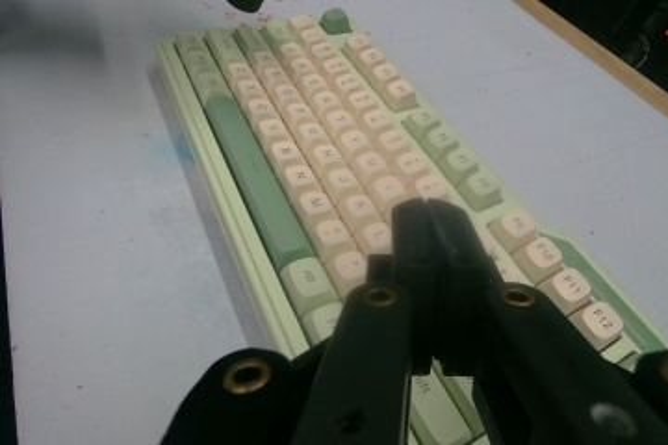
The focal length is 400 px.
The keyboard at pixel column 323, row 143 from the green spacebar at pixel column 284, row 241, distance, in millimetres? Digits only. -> 68
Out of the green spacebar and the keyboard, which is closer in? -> green spacebar
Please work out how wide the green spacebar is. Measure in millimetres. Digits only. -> 17
